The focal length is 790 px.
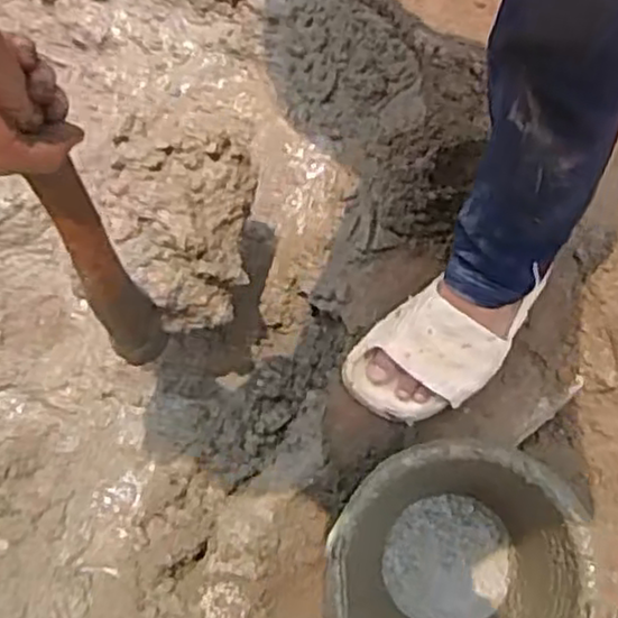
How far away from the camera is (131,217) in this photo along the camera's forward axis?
0.879 meters

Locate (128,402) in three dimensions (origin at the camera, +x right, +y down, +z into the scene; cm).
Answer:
(-23.6, 12.5, 107.5)

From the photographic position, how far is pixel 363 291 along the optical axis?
3.106 feet

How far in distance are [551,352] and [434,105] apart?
33.7 centimetres

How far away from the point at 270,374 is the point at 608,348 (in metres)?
0.415

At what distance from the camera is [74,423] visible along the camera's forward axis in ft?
3.562

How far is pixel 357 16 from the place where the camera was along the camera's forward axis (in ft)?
3.476

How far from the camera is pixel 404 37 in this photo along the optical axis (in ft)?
3.406

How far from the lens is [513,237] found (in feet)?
2.480

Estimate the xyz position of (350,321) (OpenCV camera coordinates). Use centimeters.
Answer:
(5.2, 1.5, 94.2)

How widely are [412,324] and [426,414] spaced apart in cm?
10.6

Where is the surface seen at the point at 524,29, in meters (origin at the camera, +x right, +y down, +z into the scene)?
(0.146, -0.188, 0.525)

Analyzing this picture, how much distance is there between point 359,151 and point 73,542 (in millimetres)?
605

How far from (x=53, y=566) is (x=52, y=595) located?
3.3 cm

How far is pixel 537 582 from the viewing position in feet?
2.694

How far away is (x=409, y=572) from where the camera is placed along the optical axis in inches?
34.60

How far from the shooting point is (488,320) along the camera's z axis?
0.903m
